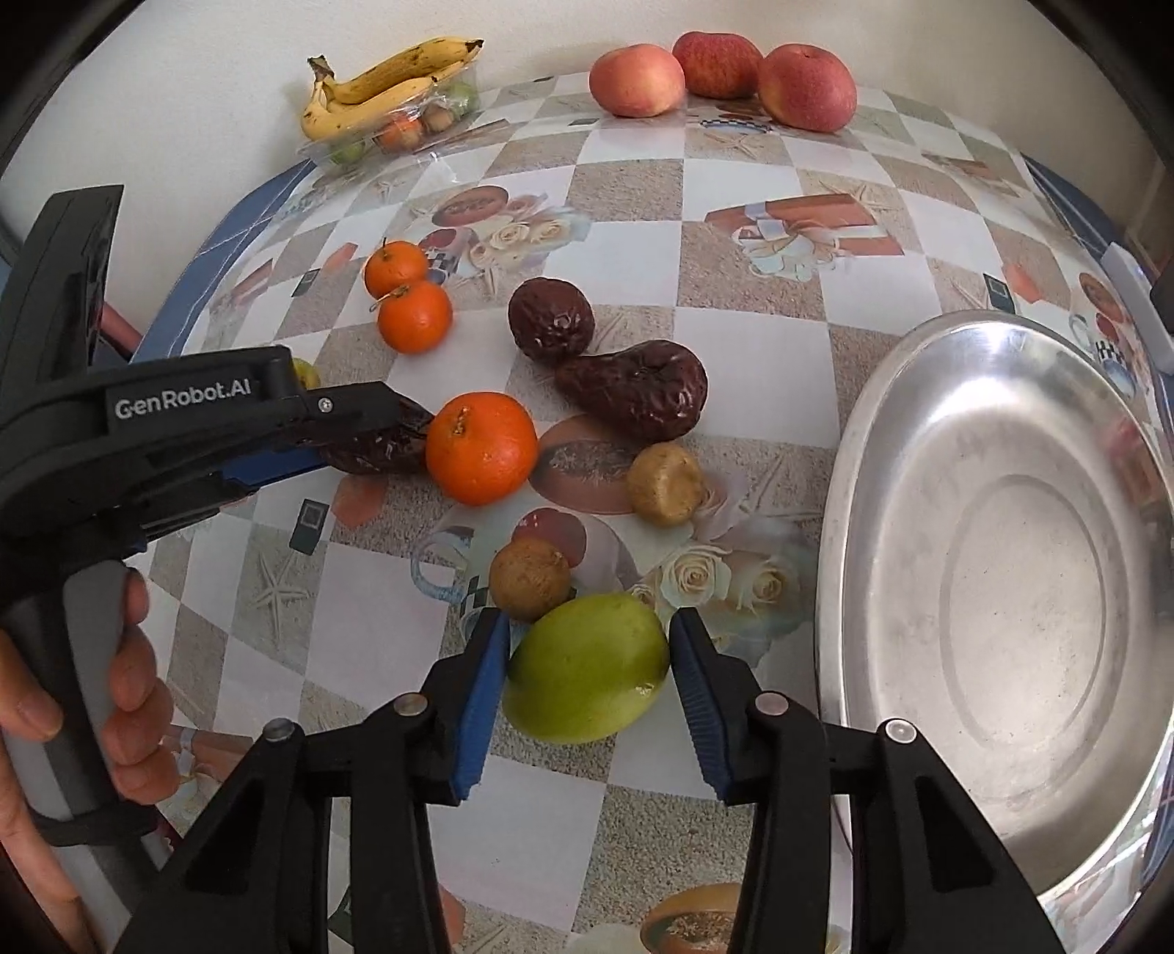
Operator: To find the orange seen at column 483, row 442 in the image after spotting the small brown fruit seen at column 666, row 485, should I look right or left?
Robot: left
Operator: If a robot mixed up left and right and fetched what it thought was the right one of the orange seen at column 483, row 442 and the small brown fruit seen at column 666, row 485 in this image, which would it bring, the orange seen at column 483, row 442 or the small brown fruit seen at column 666, row 485?
Robot: the orange
